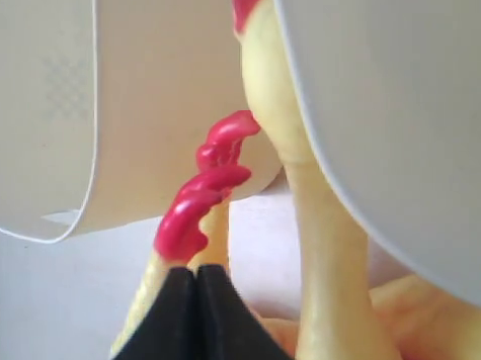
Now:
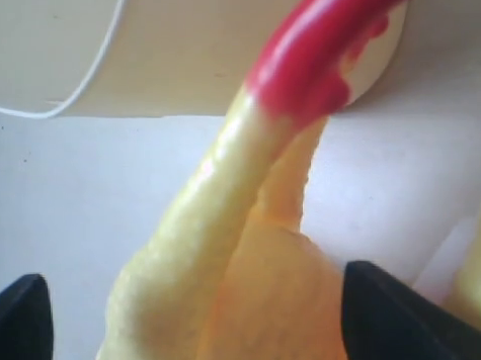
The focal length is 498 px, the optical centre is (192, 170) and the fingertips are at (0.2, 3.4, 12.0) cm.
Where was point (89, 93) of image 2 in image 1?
[80, 225]
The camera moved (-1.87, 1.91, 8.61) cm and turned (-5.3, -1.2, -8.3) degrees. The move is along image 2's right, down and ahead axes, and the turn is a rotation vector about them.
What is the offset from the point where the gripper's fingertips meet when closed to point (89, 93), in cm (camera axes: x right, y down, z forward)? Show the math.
In image 1: (80, 225)
Lens distortion: small
With the camera's turn undone = (80, 225) rotated by (5.3, 1.2, 8.3) degrees = (88, 163)
Shift in y = 163 - 93 = 70 px
Pixels from centre = 163 - 170 = -7 px
Depth = (focal length * move down - pixels from centre * move ahead) / shift = (498 * 1.91 - (-7) * 8.61) / 70 = (951.18 - (-60.27)) / 70 = 1011.45 / 70 = 14.4 cm
Right of the camera = (x - centre x) * depth / focal length = (89 - 192) * 14.4 / 498 = -3.0 cm
Down from the camera = (y - centre y) * depth / focal length = (93 - 170) * 14.4 / 498 = -2.2 cm
Offset = (right, down, depth) - fingertips = (-3.0, -2.2, 14.4) - (0.2, 3.4, 12.0) = (-3.2, -5.6, 2.4) cm
Between the fingers? no
